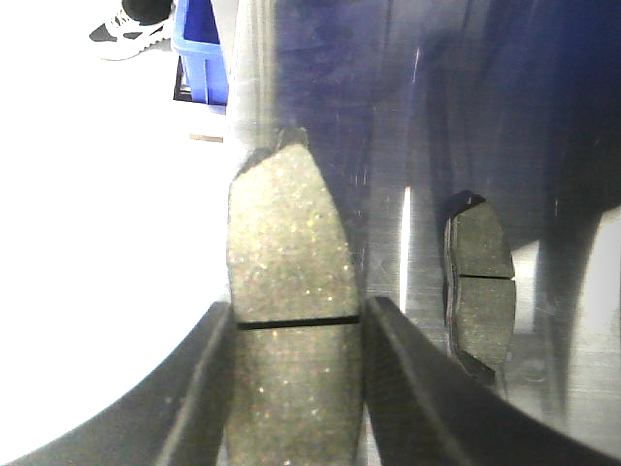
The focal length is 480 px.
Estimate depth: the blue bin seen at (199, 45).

69.8cm.

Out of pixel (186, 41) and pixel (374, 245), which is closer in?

Pixel (374, 245).

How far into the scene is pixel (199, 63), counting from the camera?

71.8cm.

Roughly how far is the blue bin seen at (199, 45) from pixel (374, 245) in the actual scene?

50.3cm.

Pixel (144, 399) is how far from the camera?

7.8cm.

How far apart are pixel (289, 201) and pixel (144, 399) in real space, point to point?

7.3cm.

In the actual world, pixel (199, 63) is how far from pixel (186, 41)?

3.5cm.

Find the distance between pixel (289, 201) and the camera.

13.9cm.

